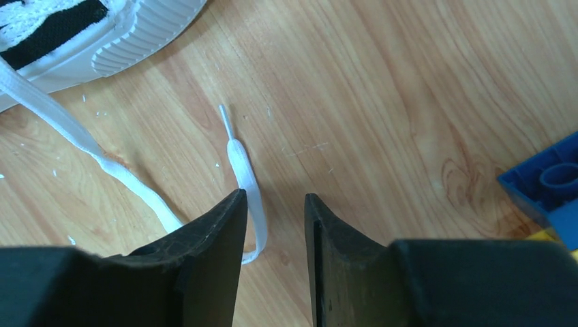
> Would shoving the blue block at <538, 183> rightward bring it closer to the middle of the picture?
No.
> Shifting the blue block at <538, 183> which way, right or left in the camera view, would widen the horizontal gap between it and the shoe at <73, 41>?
Right.
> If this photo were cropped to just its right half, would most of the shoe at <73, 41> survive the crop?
No.
